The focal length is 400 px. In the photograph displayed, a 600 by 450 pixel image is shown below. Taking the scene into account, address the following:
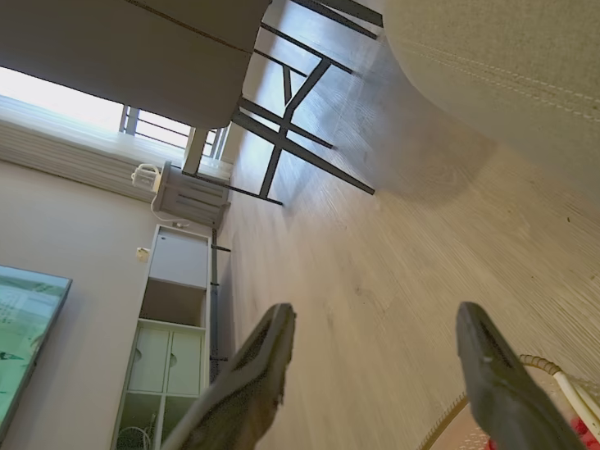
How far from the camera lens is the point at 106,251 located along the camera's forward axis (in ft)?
9.841

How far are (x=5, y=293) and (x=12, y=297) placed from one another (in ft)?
0.156

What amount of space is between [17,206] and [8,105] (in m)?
0.817

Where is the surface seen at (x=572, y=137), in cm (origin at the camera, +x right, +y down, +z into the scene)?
(15.3, -5.1, 20.7)

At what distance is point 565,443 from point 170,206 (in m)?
3.526

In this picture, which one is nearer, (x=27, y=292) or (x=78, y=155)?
(x=27, y=292)

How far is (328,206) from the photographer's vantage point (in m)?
1.452

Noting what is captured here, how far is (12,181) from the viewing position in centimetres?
332.2

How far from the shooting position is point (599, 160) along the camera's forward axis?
196mm

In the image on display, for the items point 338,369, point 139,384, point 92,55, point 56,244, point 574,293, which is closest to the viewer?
point 574,293

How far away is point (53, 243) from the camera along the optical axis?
9.497ft

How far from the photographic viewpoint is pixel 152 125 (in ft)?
11.419

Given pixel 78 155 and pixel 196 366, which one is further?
pixel 78 155

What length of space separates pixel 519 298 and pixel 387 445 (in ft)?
1.399

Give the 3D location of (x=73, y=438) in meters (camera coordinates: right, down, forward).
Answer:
(-0.976, 0.931, 1.875)

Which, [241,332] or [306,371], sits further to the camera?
[241,332]

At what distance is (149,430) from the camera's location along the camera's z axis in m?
1.867

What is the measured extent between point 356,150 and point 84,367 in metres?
1.798

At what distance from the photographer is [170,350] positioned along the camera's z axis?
80.08 inches

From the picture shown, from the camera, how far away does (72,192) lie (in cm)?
344.6

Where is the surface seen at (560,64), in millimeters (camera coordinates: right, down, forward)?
(137, -86, 196)

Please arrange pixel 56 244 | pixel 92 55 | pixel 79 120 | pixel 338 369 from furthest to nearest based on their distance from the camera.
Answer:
pixel 79 120 → pixel 56 244 → pixel 338 369 → pixel 92 55

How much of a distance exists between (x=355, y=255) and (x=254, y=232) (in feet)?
4.578
